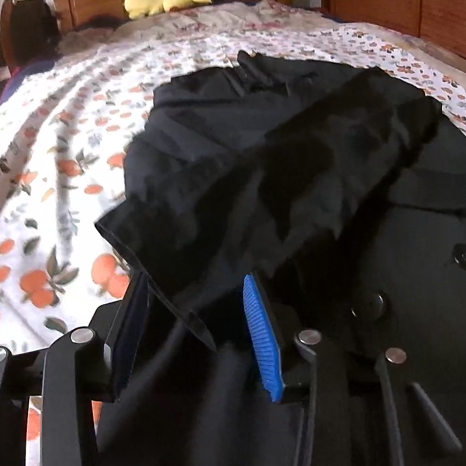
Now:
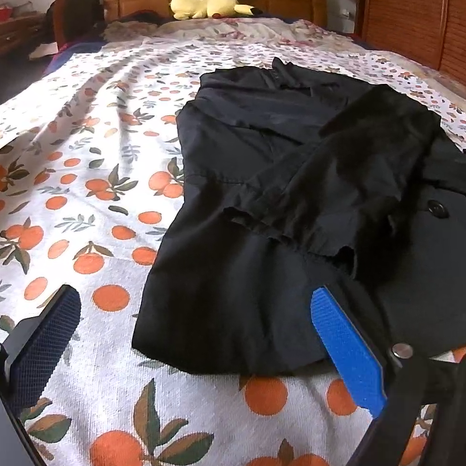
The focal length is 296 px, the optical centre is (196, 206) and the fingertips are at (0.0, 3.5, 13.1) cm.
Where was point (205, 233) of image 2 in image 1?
[163, 376]
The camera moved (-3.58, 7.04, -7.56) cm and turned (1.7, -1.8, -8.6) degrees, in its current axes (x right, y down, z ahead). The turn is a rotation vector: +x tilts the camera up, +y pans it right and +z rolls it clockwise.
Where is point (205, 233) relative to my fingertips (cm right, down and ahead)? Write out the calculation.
In image 1: (163, 376)
Lens distortion: too large to triangulate
Estimated depth ≈ 19.7 cm
Right of the camera = (x - centre x) · depth / focal length = (205 - 196) · 19.7 / 296 = 0.6 cm
Down from the camera = (y - centre y) · depth / focal length = (233 - 206) · 19.7 / 296 = 1.8 cm
From the fingertips = (right, down, depth) - fingertips = (0.6, 1.8, 19.7) - (0.0, 3.5, 13.1) = (0.6, -1.7, 6.6) cm
Would closing now pinch that exact spot? no
